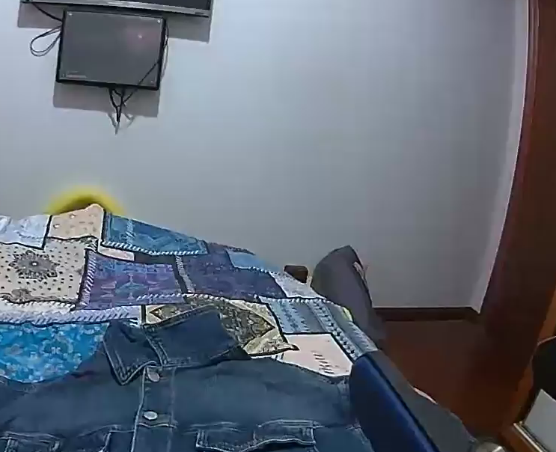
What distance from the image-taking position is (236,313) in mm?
800

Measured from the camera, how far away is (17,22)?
1486 millimetres

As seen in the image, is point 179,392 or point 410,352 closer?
point 179,392

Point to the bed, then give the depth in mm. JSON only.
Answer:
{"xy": [88, 283], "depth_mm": 882}

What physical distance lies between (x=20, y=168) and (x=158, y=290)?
3.918 ft

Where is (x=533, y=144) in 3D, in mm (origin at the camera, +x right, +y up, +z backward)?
(1425, 423, -2203)

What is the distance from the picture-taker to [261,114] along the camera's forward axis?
190.7 centimetres

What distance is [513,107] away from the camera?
234.3cm

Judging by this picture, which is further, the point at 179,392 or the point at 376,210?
the point at 376,210

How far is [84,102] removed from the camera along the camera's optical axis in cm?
166.5

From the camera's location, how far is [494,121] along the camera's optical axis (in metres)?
2.324

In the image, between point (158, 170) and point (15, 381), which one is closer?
point (15, 381)

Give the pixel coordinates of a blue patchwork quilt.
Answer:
[149, 277]

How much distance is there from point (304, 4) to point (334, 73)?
0.333m

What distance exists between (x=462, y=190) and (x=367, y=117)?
0.716m

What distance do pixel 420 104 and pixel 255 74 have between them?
2.783 ft

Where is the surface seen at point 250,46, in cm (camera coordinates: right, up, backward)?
(-9.0, 74.4, -181.8)

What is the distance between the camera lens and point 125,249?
103.5cm

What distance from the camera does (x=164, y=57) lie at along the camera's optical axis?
5.636ft
